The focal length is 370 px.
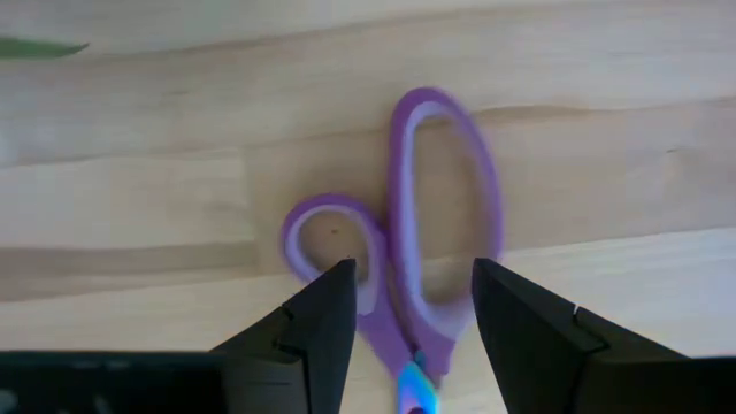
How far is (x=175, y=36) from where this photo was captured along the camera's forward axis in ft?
0.374

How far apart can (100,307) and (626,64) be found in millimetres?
203

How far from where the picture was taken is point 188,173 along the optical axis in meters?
0.124

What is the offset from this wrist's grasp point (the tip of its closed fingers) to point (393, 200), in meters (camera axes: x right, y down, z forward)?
(-0.002, -0.023, 0.017)

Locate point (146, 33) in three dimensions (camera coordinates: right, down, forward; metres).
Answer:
(-0.069, -0.055, 0.113)

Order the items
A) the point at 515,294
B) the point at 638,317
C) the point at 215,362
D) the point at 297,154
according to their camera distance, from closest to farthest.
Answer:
the point at 215,362
the point at 515,294
the point at 297,154
the point at 638,317

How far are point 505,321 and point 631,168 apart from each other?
9.8 centimetres

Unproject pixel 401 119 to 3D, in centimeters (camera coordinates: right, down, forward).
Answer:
(1.0, -3.1, 12.3)

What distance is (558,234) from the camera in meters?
0.139

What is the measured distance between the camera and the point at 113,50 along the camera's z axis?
0.114 m

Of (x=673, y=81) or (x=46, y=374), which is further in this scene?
(x=673, y=81)

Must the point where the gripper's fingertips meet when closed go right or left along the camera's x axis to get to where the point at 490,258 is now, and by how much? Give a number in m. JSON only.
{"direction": "right", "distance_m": 0.034}

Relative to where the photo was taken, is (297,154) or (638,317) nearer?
(297,154)

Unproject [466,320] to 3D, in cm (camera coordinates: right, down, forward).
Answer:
(3.6, 4.2, 14.2)

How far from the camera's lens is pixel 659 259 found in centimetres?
14.4

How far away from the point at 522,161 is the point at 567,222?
3.0 cm

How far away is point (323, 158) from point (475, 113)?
0.176 feet

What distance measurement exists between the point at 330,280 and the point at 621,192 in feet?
0.380

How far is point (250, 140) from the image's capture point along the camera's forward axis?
4.84 inches

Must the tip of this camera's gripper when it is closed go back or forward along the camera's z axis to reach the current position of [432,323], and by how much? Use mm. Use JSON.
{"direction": "forward", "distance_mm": 28}

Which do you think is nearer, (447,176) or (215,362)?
(215,362)

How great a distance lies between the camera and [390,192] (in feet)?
0.415

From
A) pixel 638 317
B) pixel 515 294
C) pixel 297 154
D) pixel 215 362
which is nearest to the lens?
pixel 215 362

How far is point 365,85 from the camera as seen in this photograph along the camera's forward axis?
0.122 metres

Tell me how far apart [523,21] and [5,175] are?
176mm

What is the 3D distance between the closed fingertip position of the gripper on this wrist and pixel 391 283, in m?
0.026

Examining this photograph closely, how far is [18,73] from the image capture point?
113mm
